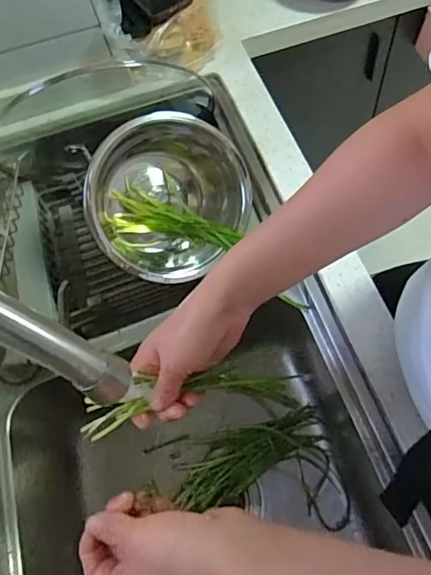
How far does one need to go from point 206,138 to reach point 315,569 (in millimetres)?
472

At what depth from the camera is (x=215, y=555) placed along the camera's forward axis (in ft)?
1.160

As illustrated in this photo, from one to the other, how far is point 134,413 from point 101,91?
1.658 feet

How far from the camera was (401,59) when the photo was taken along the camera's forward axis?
990 millimetres

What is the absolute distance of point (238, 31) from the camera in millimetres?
767

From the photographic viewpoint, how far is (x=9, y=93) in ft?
2.351

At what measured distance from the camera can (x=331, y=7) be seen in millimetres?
785

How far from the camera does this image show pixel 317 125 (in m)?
1.067

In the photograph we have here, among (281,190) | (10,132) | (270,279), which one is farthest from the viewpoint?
(10,132)

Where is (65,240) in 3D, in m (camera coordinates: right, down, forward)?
(-0.229, -0.080, 0.794)

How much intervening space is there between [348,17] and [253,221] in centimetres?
44.4

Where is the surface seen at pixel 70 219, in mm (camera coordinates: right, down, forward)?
(-229, -115, 810)

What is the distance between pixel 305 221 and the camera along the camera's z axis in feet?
1.241

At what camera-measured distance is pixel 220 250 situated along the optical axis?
642 mm

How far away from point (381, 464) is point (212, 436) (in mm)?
287

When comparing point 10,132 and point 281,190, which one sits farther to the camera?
point 10,132

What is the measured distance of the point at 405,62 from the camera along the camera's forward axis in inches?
39.42

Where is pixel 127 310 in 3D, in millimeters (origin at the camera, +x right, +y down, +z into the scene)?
(-121, 24, 736)

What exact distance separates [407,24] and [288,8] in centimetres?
28.7

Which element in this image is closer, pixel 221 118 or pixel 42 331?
pixel 42 331

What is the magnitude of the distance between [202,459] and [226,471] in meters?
0.039

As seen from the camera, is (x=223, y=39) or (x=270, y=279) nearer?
(x=270, y=279)

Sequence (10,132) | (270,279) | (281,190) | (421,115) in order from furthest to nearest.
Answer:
1. (10,132)
2. (281,190)
3. (270,279)
4. (421,115)
